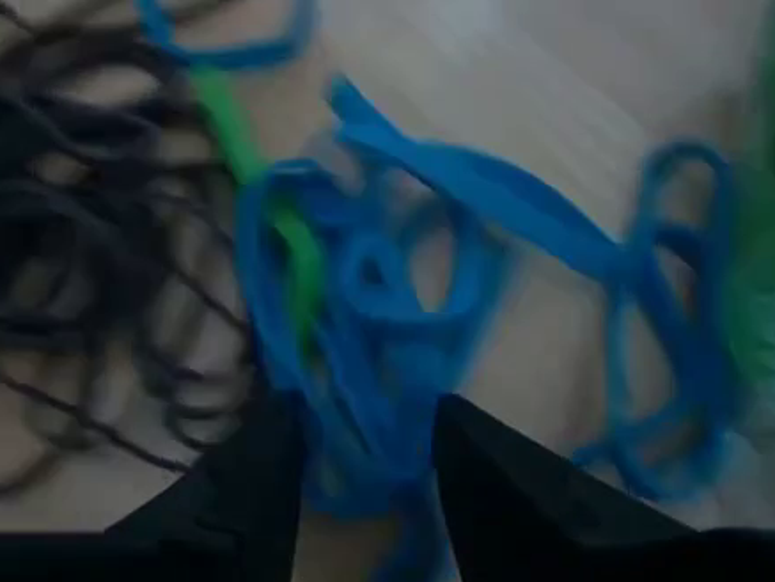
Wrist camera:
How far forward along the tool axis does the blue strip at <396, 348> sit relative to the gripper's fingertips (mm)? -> 10
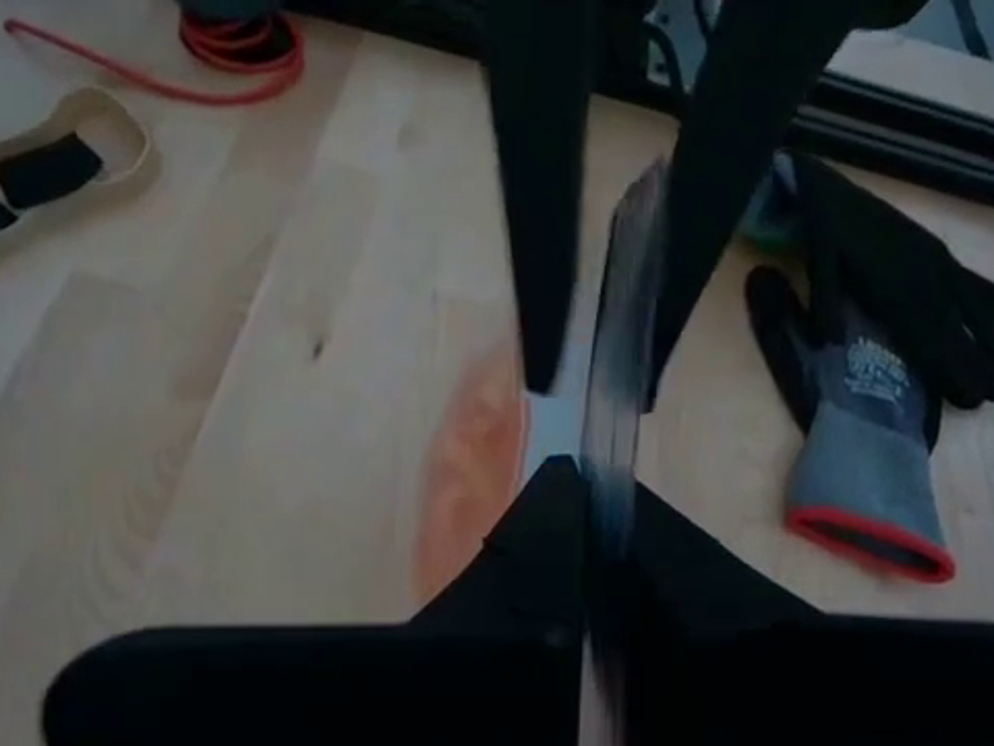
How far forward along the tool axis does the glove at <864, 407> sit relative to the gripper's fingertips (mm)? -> 240
